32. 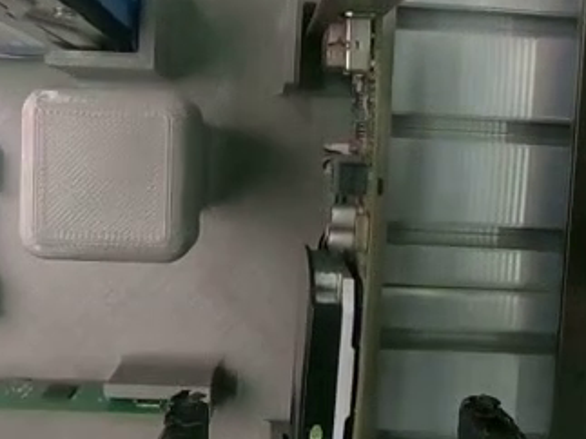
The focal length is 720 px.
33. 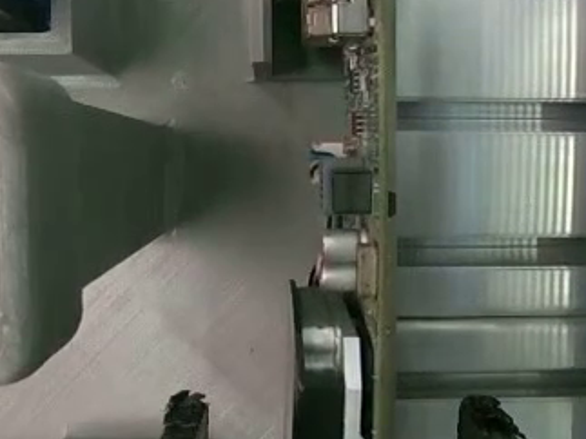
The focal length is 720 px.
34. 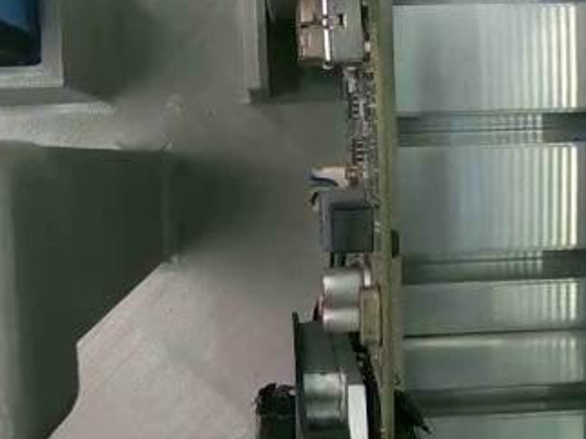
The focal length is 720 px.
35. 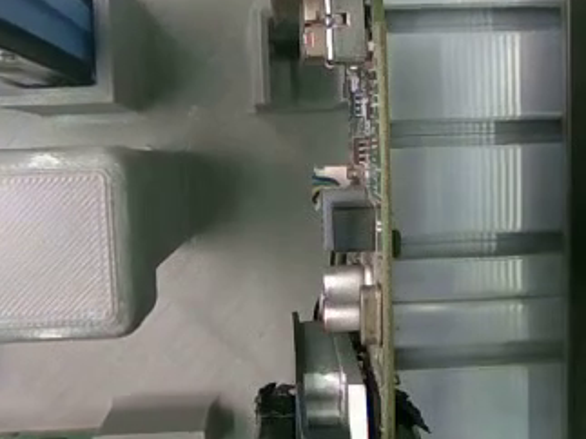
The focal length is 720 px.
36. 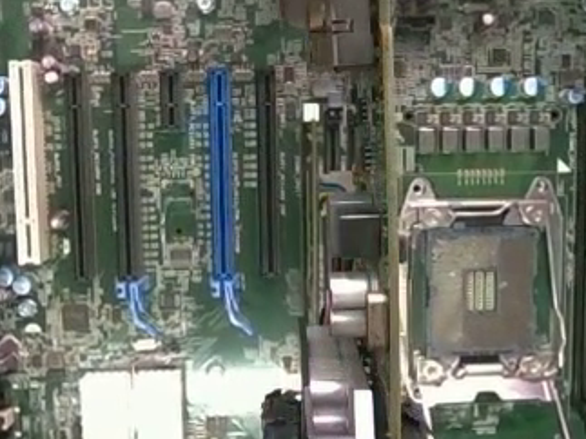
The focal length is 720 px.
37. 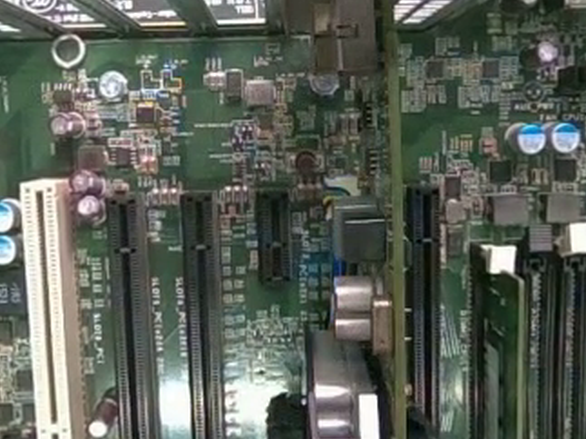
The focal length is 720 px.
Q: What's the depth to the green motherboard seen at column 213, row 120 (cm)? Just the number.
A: 20
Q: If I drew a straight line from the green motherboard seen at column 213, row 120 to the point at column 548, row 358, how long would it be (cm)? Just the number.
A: 12
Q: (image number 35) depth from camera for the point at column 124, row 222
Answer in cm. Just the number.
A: 11
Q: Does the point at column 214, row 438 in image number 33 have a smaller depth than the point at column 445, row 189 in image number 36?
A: yes
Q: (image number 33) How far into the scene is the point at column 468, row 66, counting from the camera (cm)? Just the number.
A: 20
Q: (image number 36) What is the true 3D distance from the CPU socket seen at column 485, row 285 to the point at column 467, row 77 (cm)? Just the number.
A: 9
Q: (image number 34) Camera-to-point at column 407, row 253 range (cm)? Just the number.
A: 20
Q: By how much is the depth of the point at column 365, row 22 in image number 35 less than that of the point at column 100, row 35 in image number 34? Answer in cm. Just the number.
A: 6
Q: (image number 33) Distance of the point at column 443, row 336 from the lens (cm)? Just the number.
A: 21
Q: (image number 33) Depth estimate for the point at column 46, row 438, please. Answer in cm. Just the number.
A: 21
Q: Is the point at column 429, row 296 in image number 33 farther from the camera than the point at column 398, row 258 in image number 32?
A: no
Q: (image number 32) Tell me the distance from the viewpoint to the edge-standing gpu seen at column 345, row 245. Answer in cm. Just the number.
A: 19
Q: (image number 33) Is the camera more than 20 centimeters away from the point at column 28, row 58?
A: no
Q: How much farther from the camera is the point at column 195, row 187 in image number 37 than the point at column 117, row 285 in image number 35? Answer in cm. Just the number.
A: 9
